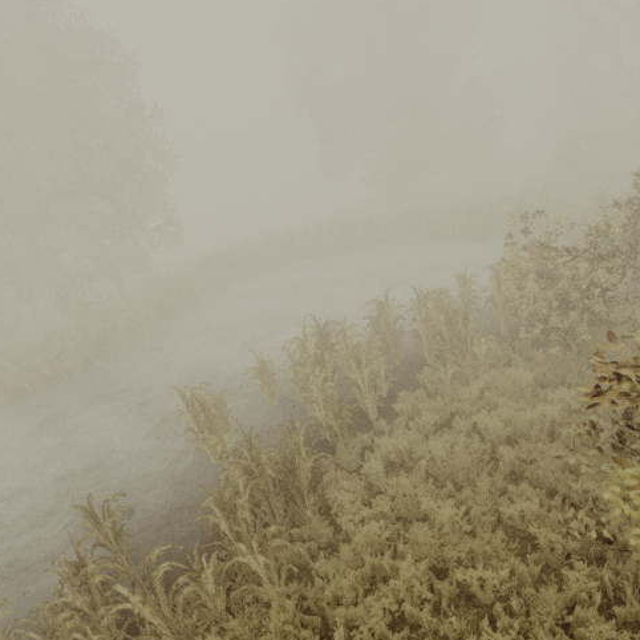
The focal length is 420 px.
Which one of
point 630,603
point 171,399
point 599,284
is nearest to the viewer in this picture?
point 630,603

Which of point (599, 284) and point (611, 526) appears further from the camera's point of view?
point (599, 284)

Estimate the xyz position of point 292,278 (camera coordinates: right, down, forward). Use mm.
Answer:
(-1538, -2254, 24486)

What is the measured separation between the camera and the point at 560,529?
204 inches

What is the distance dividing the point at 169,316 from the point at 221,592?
16.7 m

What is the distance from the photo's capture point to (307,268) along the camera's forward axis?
84.5 feet

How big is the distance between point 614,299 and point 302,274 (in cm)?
1761

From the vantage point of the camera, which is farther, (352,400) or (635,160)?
(635,160)

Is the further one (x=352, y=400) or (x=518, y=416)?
(x=352, y=400)

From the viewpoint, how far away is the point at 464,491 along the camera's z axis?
6.41 metres

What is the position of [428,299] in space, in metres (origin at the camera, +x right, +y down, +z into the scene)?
(2.90, -0.50, 11.48)

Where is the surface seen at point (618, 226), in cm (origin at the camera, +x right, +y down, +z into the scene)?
(568, -174, 828)

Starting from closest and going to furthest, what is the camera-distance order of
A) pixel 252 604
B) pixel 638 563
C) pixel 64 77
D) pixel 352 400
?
1. pixel 638 563
2. pixel 252 604
3. pixel 352 400
4. pixel 64 77

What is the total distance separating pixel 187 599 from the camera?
228 inches

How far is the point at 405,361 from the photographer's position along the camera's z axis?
11697 mm

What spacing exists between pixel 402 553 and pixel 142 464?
6.99 meters

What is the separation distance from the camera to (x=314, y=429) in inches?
379

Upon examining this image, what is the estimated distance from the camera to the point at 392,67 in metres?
33.7

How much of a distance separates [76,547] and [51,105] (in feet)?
75.3
